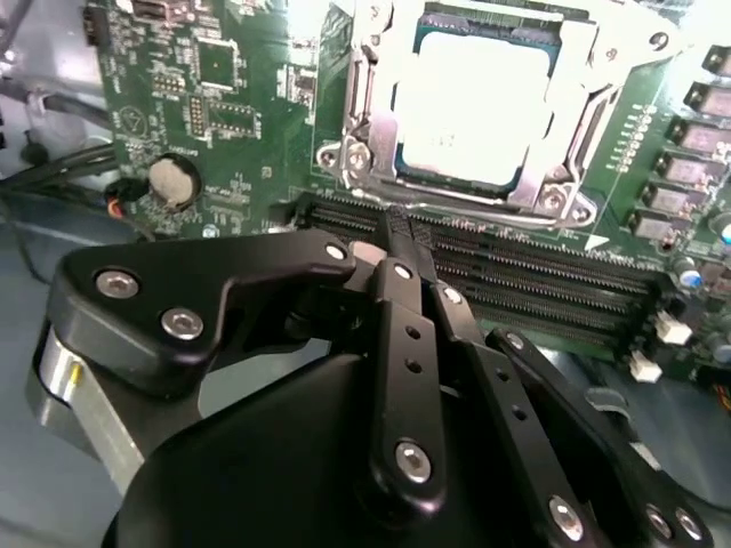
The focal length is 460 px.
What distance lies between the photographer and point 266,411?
6.9 cm

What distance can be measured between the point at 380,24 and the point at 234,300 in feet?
0.329

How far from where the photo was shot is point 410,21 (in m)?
0.135

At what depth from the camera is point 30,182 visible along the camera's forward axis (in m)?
0.220

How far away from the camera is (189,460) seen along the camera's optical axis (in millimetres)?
57

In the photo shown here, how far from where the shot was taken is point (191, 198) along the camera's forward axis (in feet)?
0.631

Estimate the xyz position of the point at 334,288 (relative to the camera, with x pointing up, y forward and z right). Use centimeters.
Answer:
(-0.4, 10.9, -0.7)

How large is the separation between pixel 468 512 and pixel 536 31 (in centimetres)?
12.7

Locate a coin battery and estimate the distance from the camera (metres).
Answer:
(173,179), 0.188 metres

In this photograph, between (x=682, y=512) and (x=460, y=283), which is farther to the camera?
(x=460, y=283)

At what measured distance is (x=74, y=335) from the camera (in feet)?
0.223

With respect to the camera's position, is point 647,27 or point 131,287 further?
point 647,27

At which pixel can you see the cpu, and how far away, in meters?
(468, 103), 0.142 meters

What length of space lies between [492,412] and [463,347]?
21 millimetres

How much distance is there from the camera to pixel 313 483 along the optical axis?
6.2 centimetres

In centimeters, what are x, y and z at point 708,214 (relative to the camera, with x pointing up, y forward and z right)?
(1.9, 14.9, 11.5)

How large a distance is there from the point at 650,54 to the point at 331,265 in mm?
111

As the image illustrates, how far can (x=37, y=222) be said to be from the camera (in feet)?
0.738
